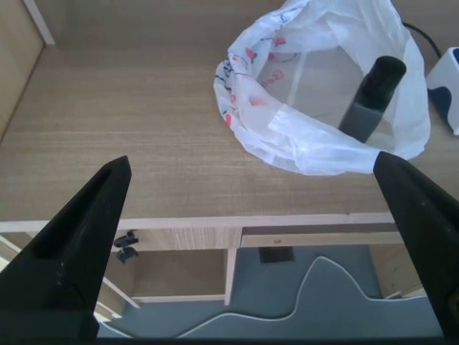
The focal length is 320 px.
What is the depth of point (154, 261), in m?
0.912
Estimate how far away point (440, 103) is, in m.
0.457
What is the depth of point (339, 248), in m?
1.101
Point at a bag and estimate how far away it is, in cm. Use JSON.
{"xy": [303, 56], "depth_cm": 51.5}
